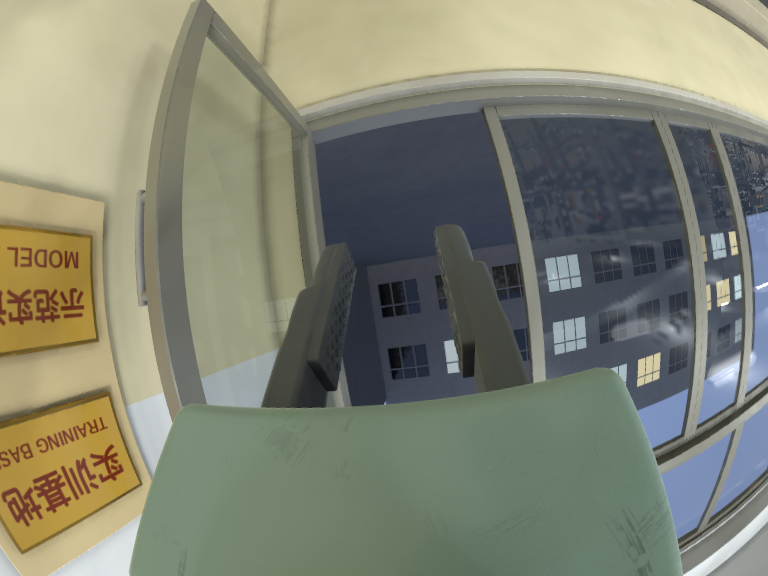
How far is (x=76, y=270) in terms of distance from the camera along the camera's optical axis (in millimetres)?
205

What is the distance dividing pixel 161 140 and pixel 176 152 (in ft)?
0.07

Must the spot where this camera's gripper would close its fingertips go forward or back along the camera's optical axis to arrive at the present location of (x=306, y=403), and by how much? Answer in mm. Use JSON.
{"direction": "back", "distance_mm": 64}

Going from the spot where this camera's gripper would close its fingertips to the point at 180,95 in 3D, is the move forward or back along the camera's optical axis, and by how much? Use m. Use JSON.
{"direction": "forward", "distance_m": 0.081}

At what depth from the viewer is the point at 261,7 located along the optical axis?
66.6 centimetres

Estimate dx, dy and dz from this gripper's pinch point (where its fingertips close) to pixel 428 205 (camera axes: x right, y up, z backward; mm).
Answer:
(812, 1489, -5099)

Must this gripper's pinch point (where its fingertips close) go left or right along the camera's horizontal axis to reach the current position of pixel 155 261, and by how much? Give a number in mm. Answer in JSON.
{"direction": "left", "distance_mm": 198}

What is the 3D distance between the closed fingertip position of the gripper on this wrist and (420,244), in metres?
10.17

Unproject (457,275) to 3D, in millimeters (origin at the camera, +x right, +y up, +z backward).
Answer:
(22, 4, -87)

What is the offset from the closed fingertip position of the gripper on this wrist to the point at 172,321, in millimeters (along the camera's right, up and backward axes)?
(-186, -53, -75)

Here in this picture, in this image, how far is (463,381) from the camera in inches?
559.44

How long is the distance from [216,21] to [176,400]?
0.48 m

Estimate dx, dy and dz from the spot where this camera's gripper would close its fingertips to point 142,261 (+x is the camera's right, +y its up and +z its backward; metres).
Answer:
(-0.240, 0.001, -0.087)

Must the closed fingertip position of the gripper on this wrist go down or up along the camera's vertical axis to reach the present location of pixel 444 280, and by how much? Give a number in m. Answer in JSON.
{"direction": "down", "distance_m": 0.022}

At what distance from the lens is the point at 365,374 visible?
1174.7cm

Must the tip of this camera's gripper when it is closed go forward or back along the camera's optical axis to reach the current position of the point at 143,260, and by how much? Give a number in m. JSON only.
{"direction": "forward", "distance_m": 0.088}

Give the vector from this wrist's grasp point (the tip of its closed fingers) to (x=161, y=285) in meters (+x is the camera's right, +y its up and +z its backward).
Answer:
(-0.192, -0.023, -0.067)

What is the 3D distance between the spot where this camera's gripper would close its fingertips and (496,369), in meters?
0.09

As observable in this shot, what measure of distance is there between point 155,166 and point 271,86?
0.36m

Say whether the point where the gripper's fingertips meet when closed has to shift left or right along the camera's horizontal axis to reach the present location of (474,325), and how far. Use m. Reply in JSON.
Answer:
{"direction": "right", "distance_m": 0.018}
